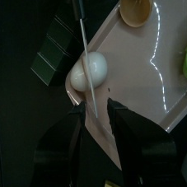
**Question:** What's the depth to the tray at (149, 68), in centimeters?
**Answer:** About 20 centimeters.

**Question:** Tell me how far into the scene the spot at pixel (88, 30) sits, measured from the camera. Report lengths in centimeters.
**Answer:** About 23 centimeters.

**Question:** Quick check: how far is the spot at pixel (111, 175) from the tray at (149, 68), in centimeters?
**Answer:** About 14 centimeters.

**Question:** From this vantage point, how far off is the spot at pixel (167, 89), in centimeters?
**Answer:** About 20 centimeters.

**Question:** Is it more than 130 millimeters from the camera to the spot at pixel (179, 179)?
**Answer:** No.

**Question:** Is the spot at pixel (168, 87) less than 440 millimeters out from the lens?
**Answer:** Yes.

